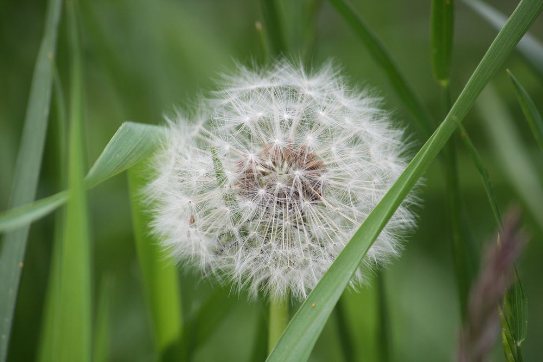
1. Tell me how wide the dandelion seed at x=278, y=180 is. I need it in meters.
about 0.045 m
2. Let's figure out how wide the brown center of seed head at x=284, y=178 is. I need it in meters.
about 0.014 m
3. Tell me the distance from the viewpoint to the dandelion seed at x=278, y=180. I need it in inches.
about 4.0 in
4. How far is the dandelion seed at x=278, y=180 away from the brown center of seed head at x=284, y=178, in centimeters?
about 0.1 cm
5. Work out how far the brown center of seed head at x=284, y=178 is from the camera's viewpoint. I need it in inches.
about 4.0 in
